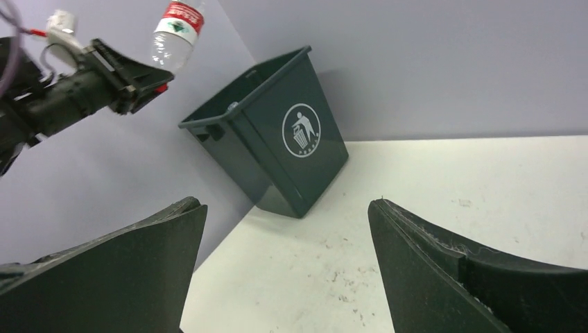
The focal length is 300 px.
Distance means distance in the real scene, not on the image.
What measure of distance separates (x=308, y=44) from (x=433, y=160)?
43.9 centimetres

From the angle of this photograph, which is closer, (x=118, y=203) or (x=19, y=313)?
(x=19, y=313)

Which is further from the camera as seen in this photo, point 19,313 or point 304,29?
point 304,29

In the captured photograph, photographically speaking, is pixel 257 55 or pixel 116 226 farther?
pixel 257 55

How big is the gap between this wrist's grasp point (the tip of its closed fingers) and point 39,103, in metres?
0.407

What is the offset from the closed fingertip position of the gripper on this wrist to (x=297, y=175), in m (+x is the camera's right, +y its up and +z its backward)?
(0.018, -0.006, -0.597)

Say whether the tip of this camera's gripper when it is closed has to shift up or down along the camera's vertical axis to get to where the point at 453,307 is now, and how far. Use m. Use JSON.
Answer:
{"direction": "down", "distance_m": 0.017}

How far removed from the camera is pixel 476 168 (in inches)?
24.63

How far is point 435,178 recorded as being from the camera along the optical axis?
0.665 m

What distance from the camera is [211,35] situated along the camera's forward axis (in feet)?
2.896

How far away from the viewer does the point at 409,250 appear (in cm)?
10.0

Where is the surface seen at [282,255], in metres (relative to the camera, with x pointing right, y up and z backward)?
(-0.022, -0.213, -0.717)

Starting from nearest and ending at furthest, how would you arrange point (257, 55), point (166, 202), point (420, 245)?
point (420, 245) → point (166, 202) → point (257, 55)

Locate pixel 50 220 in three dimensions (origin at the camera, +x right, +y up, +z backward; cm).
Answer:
(-53.0, -12.1, -65.5)

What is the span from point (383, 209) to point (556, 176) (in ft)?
1.904

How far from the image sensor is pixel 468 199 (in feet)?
1.891

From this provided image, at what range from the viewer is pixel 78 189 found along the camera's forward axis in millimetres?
684

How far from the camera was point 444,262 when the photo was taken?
7.8 cm

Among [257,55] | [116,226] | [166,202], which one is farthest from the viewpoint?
[257,55]

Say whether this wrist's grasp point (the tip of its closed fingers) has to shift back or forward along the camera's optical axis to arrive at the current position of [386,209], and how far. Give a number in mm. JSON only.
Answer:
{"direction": "back", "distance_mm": 24}

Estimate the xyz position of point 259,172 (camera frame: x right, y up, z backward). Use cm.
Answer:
(-7.5, -1.5, -70.9)

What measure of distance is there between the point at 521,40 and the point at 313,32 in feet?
1.473

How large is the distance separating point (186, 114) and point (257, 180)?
290 millimetres

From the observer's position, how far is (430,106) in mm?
721

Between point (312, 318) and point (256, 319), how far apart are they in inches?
5.02

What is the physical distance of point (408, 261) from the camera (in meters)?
0.101

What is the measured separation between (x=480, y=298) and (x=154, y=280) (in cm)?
9.0
